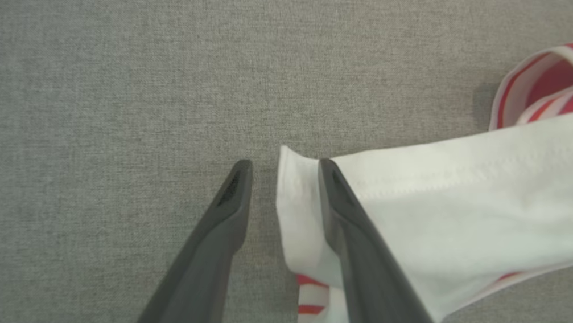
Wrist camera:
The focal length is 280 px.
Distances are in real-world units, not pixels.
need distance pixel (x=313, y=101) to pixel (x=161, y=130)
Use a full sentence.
The distance of pixel (x=313, y=101) from pixel (x=161, y=130) is about 7.9 cm.

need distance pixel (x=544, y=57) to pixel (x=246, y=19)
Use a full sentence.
The distance of pixel (x=544, y=57) from pixel (x=246, y=19) is about 14.7 cm.

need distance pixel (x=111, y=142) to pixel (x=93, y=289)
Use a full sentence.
The distance of pixel (x=111, y=142) from pixel (x=93, y=289) is about 7.0 cm.

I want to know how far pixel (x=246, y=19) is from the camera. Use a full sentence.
By my estimate, pixel (x=246, y=19) is 14.6 cm from the camera.

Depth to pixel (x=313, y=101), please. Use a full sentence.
From the lens, pixel (x=313, y=101) is about 14.7 cm away.

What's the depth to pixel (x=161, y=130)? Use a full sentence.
Pixel (x=161, y=130) is at a depth of 13.5 cm.

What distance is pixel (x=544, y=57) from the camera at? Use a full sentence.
The distance between the camera and pixel (x=544, y=57) comes out to 12.7 cm.

